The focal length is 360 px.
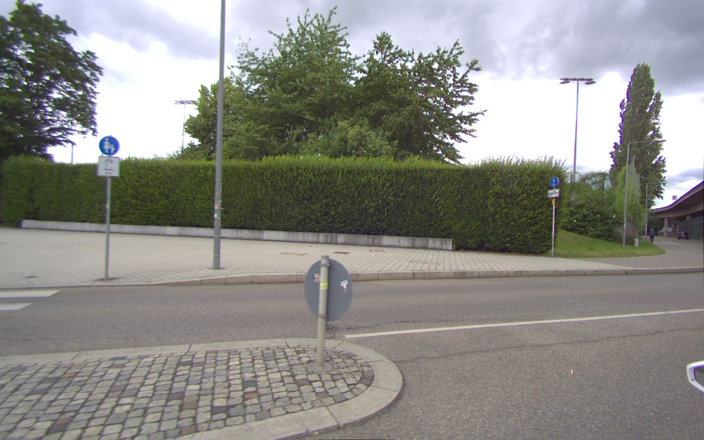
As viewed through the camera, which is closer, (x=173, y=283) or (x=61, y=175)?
(x=173, y=283)

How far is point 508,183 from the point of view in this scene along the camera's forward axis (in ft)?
51.3

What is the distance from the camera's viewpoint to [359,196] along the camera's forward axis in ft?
55.9

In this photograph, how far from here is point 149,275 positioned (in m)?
7.91

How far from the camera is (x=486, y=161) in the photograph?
52.6 ft

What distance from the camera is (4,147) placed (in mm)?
25026

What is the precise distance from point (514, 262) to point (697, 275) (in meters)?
6.27

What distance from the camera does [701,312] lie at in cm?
637

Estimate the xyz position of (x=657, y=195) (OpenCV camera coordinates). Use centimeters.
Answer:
(5264, -446, 6277)

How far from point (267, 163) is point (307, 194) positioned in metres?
2.61

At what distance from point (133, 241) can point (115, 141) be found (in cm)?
789

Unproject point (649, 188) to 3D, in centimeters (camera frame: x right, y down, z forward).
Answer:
(5205, -575, 6363)

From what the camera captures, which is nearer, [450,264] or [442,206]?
[450,264]

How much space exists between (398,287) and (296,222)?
10770 mm

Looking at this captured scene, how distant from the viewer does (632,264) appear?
506 inches

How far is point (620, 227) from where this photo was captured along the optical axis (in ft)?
94.8

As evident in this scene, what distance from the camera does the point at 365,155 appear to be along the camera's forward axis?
1851 cm

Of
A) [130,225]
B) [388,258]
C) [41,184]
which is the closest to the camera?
[388,258]

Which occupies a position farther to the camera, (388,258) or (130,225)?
(130,225)

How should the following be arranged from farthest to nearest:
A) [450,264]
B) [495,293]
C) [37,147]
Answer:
[37,147] > [450,264] > [495,293]

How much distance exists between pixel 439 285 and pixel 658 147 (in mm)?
74380

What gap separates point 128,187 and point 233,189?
6.20m

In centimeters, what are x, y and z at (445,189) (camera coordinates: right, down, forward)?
(406, -145, 1618)
